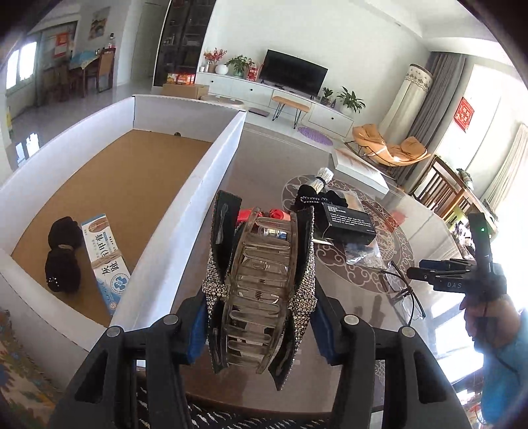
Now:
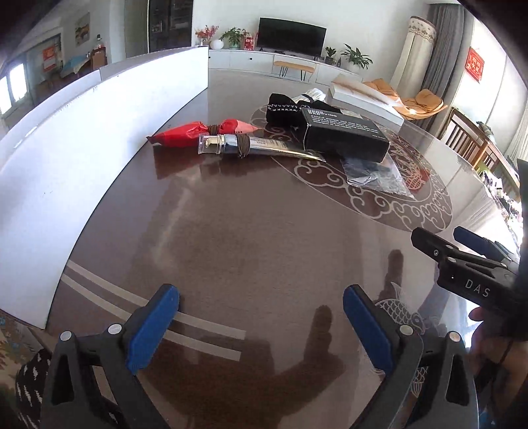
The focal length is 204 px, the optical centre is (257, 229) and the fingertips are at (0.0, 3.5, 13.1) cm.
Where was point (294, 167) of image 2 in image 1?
[315, 251]
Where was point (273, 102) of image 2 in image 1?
[303, 194]
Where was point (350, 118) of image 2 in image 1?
[354, 213]
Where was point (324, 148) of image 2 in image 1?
[334, 237]
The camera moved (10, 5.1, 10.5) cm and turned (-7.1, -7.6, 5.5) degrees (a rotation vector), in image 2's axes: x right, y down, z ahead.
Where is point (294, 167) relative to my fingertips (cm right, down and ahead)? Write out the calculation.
Same point in image 1: (315, 251)
Lens distortion: small
Corrected for the turn = (315, 251) rotated by (7.1, 7.6, -5.5) degrees = (346, 219)
Shift in x = 346 − 294 = 52 px
Pixels from centre = 346 − 257 = 89 px
Depth = (focal length × move right − pixels from centre × move ahead) / shift = (204 × 10 − 89 × 10.5) / 52 = (2040 − 934.5) / 52 = 1105.5 / 52 = 21.3 cm
Right of the camera ≈ 3.9 cm
Down from the camera ≈ -6.7 cm
From the fingertips = (right, down, depth) − fingertips = (3.9, -6.7, 21.3) − (0.0, 3.5, 13.1) = (3.9, -10.2, 8.2) cm
Between the fingers? no
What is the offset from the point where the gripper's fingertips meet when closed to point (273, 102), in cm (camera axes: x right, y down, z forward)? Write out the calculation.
Same point in image 1: (303, 194)
Lens distortion: too large to triangulate
Estimated depth ≈ 23.6 cm
Right of the camera ≈ 2.0 cm
Down from the camera ≈ -17.0 cm
From the fingertips = (right, down, depth) − fingertips = (2.0, -17.0, 23.6) − (0.0, 3.5, 13.1) = (2.0, -20.5, 10.5) cm
Between the fingers? no
